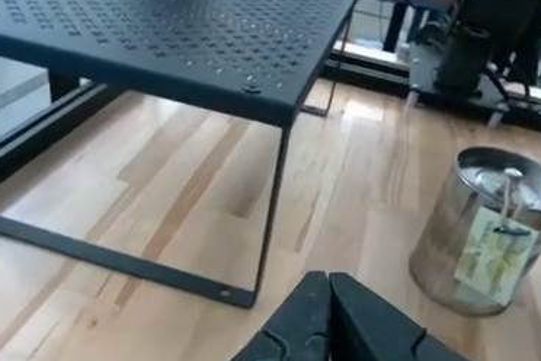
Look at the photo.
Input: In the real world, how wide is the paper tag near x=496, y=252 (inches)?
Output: 1.6 inches.
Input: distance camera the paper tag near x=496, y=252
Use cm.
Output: 28.6 centimetres.
